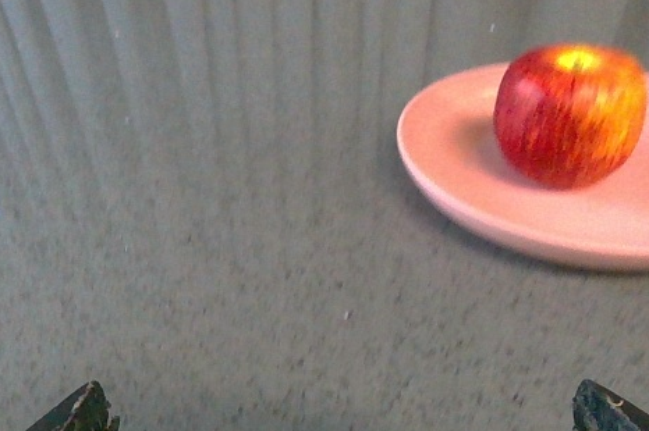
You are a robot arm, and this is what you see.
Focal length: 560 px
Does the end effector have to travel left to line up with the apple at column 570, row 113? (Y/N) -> N
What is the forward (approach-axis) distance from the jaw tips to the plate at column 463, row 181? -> 21.8 centimetres
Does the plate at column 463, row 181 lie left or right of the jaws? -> right
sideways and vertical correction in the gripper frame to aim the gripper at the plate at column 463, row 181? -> right 9.4 centimetres, down 4.2 centimetres
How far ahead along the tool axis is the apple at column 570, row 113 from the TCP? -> 18.7 centimetres
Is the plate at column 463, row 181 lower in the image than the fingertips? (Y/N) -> N
